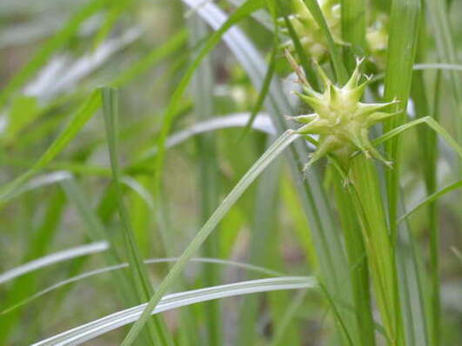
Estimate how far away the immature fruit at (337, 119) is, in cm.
175.0
